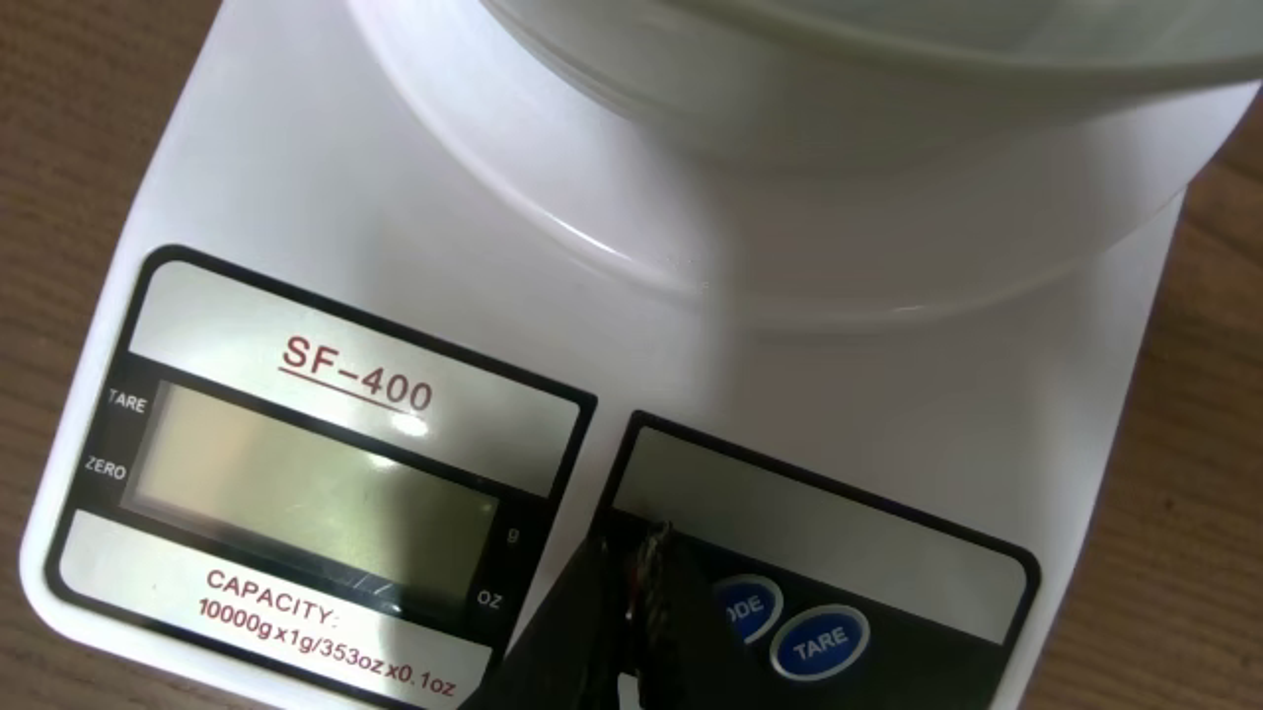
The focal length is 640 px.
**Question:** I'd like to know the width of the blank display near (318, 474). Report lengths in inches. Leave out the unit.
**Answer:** 0.7

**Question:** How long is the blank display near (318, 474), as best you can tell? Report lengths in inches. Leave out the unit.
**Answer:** 2.0

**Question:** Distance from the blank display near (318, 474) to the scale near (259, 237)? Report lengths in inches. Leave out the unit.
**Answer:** 1.4

